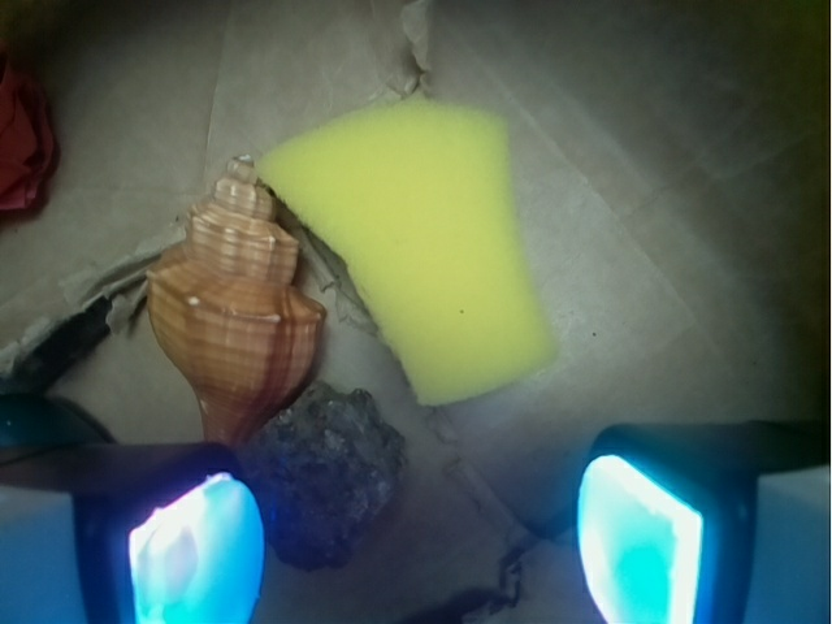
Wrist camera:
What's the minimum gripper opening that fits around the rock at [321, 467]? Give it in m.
0.030 m
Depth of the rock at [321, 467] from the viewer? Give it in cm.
8.0 cm
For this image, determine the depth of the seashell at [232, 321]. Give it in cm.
7.6 cm
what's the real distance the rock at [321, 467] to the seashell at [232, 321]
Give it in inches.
1.2 in
